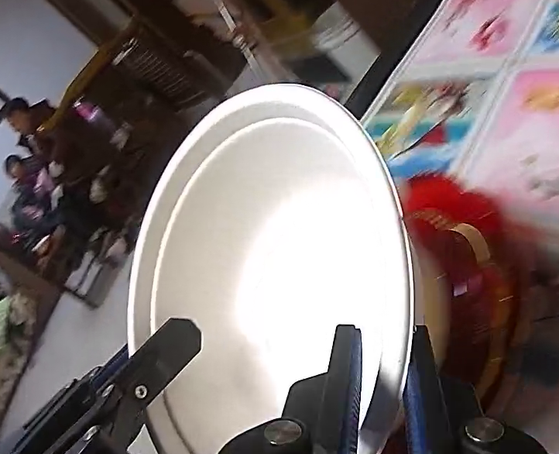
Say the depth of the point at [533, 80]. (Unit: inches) about 12.3 inches
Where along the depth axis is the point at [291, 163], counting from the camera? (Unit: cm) about 18.3 centimeters
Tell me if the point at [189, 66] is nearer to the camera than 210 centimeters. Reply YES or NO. NO
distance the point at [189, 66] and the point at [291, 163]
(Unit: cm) about 329.4 centimeters
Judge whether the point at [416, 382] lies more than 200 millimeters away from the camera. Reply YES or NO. NO
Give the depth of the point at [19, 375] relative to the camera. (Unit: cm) about 373.9 centimeters
